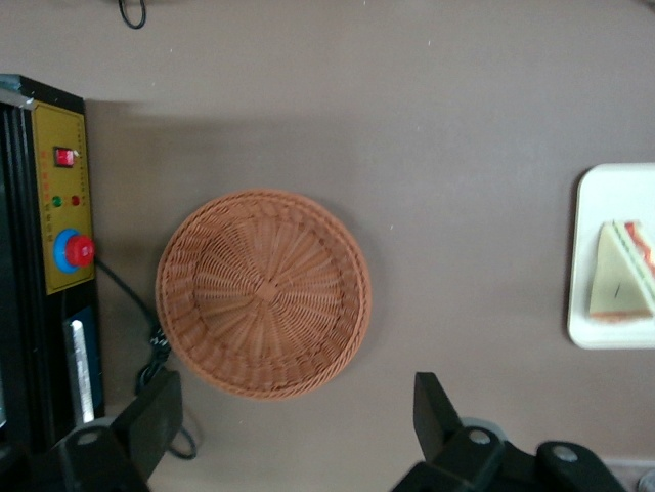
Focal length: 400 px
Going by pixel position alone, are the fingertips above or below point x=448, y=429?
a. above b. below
a. above
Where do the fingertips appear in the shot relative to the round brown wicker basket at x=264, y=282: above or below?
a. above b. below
b. below
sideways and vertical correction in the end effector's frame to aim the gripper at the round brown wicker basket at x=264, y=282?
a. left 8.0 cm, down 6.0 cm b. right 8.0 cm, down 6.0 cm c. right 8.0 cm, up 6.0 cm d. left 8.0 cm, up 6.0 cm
a. left 8.0 cm, down 6.0 cm
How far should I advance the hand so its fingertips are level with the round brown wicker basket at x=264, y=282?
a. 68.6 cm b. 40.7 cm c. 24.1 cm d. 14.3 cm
b. 40.7 cm
